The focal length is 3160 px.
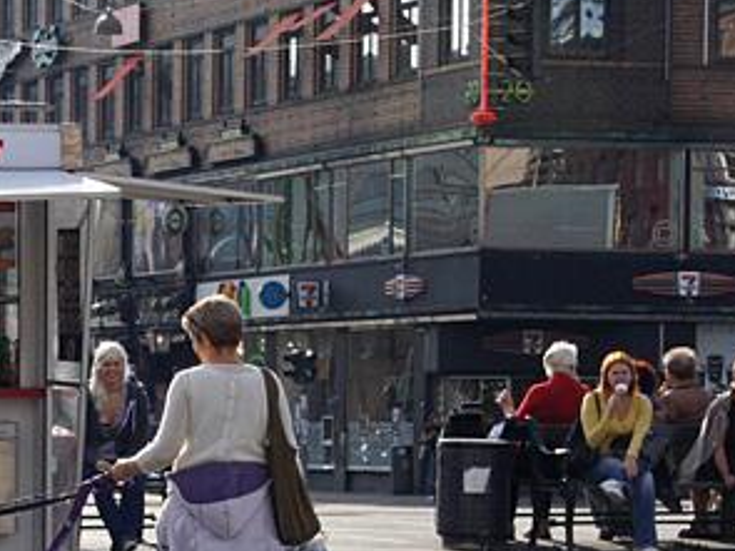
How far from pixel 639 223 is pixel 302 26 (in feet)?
32.7

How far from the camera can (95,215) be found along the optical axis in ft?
55.4

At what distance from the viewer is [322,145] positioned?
59375mm

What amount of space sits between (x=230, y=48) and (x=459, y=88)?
10692mm

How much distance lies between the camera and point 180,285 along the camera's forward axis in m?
65.7

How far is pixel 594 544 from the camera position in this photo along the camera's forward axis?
26788 mm

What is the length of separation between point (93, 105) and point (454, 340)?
18.9 m

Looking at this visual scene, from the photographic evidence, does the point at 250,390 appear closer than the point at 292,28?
Yes

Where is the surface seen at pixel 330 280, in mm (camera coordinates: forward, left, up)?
(58654, 693, -92)

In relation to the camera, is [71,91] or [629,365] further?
[71,91]

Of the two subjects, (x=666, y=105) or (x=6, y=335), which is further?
(x=666, y=105)

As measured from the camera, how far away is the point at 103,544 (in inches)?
1106

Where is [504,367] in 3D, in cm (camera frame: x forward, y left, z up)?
(5342, -230, -155)

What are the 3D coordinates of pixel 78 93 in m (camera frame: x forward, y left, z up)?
(71.06, 6.51, 4.10)

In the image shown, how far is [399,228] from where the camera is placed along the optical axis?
56.1 meters

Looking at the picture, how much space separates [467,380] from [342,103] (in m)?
7.31

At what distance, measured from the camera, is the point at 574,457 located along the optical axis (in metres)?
25.6

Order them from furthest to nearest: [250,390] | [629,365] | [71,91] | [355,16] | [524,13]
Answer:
[71,91]
[355,16]
[524,13]
[629,365]
[250,390]

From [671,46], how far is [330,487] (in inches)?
405

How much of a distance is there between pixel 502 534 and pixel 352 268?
3318 centimetres

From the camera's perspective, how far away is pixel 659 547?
84.7 feet

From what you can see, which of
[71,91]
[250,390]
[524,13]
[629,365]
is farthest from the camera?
[71,91]

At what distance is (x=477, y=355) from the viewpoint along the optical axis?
53.5 meters
